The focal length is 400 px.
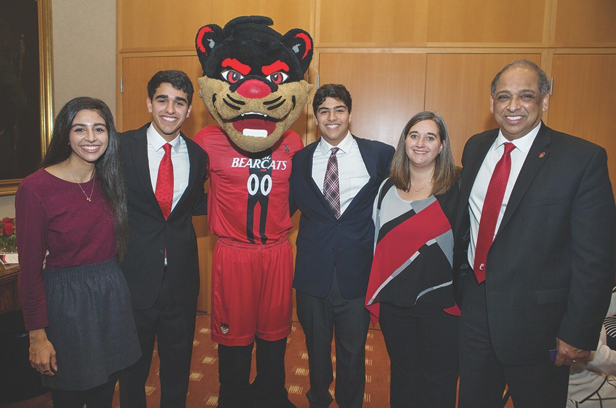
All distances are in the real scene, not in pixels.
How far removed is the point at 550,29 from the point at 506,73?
2262mm

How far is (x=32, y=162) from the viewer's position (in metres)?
2.95

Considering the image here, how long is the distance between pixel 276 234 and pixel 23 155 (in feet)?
6.79

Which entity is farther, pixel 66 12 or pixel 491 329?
pixel 66 12

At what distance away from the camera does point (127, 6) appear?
149 inches

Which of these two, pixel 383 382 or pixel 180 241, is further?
pixel 383 382

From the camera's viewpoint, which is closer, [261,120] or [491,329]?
[491,329]

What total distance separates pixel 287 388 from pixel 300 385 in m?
0.09

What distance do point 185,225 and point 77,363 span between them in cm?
77

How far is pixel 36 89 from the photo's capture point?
9.64ft

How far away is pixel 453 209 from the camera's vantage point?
71.6 inches

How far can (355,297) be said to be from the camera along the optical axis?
83.4 inches

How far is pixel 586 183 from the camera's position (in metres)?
1.47

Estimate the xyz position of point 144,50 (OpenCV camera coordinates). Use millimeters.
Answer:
(-1570, -1479, 3811)

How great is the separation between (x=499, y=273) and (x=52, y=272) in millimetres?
1759

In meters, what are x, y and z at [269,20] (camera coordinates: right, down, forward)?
(-0.20, -0.97, 2.10)

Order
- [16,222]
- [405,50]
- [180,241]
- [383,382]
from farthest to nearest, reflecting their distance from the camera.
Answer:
[405,50]
[383,382]
[180,241]
[16,222]

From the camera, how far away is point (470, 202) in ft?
5.81

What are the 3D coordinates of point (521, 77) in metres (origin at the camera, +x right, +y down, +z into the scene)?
(0.86, -0.51, 1.61)

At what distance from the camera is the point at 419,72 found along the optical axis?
3500 millimetres

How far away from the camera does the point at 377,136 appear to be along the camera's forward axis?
3.66m

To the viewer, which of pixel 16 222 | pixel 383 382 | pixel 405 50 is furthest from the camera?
pixel 405 50

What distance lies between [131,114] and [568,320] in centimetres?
389
